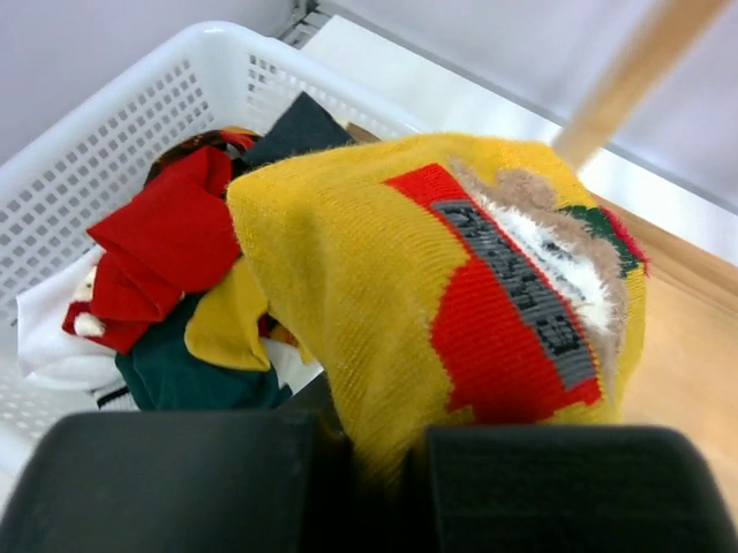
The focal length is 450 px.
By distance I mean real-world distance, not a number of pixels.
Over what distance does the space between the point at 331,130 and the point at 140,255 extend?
0.182m

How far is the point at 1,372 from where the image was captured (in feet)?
0.993

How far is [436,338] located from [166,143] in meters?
0.407

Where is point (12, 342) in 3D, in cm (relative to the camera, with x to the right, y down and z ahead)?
(-26.8, 4.8, 32.9)

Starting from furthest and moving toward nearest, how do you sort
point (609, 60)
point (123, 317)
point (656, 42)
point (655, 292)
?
point (609, 60)
point (655, 292)
point (123, 317)
point (656, 42)

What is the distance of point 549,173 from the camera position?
9.4 cm

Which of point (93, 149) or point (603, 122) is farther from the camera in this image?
point (93, 149)

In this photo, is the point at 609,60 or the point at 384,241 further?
the point at 609,60

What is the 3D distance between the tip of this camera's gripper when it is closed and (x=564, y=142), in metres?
0.172

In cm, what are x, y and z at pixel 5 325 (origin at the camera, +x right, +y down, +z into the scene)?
(-27.3, 3.6, 32.8)

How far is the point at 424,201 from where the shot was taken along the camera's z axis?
0.078m

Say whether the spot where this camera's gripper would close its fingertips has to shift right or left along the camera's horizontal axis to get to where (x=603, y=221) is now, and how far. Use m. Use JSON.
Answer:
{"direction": "right", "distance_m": 0.045}

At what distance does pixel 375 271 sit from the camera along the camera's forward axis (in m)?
0.070

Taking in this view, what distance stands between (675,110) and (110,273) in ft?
1.912

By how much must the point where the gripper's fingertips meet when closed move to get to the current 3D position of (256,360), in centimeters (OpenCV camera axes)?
(-7.9, 3.6, 14.9)

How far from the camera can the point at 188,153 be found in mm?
386

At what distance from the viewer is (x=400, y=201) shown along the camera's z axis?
77 millimetres

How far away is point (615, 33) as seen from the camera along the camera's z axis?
46.8 centimetres

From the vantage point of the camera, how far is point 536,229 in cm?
8.0

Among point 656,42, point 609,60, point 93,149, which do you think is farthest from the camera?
point 609,60

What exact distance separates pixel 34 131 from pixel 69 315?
16.0 centimetres

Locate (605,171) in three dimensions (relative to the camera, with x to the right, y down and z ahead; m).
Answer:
(0.271, -0.125, 0.525)

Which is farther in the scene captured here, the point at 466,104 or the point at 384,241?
the point at 466,104

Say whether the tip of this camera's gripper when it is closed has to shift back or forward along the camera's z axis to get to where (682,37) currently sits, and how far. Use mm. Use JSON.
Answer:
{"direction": "forward", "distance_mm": 32}

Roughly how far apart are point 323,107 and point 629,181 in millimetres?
369

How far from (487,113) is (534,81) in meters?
0.078

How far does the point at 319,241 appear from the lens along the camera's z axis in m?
0.076
